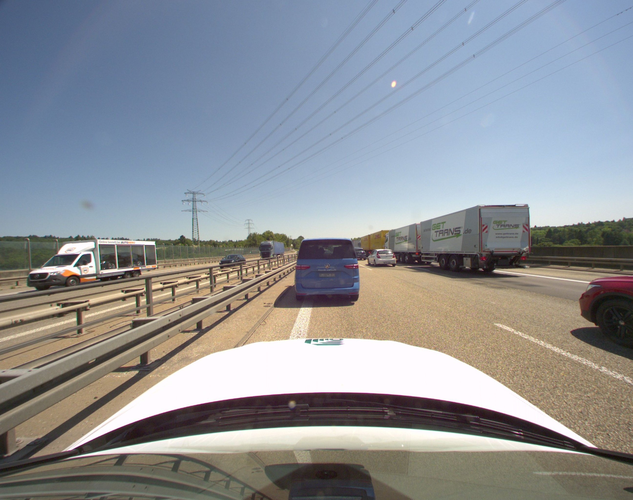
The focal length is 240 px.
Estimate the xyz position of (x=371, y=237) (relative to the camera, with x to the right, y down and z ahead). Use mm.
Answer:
(8450, -1801, 39926)

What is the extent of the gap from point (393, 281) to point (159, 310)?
8812 millimetres

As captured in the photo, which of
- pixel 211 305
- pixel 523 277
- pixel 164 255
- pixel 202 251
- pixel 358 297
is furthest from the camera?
pixel 202 251

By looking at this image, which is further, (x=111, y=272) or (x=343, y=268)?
(x=111, y=272)

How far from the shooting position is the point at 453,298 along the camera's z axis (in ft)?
23.1

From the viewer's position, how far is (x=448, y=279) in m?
11.0

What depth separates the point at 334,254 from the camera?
657 centimetres

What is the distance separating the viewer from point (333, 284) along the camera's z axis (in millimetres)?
6430

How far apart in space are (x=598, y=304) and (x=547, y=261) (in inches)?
741

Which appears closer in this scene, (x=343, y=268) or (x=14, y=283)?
(x=343, y=268)

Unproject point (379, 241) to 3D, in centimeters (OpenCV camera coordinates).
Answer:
(846, -106, 3409)

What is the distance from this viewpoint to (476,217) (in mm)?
14379

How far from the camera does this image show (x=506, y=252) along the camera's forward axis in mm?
12207

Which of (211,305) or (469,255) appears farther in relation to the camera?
(469,255)

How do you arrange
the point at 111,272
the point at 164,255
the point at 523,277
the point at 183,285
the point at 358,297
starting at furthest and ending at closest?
the point at 164,255 > the point at 111,272 > the point at 523,277 > the point at 183,285 > the point at 358,297

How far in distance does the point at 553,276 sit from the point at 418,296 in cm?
979

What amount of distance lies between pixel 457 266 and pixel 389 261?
558 centimetres

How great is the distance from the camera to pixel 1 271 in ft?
57.4

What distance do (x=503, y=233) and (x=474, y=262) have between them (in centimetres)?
201

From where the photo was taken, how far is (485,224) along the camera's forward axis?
39.6ft

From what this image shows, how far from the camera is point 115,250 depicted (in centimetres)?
1744

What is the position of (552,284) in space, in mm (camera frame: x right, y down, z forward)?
(9023, 1380, 9231)

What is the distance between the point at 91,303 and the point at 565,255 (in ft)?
80.7
